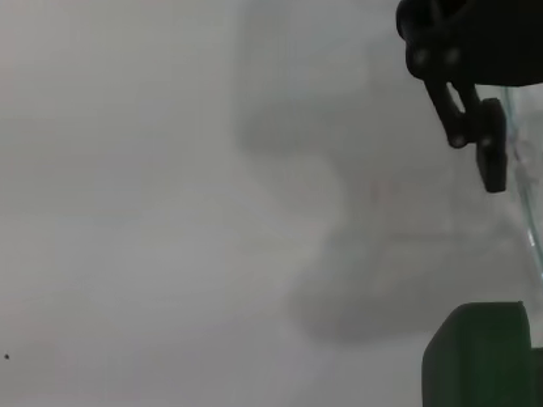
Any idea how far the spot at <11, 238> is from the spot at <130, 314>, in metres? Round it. About 0.08 metres apart.
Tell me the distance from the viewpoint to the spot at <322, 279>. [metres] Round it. That's 0.34 metres.
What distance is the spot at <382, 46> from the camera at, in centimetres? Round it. It's roughly 38 centimetres from the lens.
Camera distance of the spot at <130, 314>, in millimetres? Its depth is about 363 millimetres.
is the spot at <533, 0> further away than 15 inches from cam no
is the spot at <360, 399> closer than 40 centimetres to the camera yes
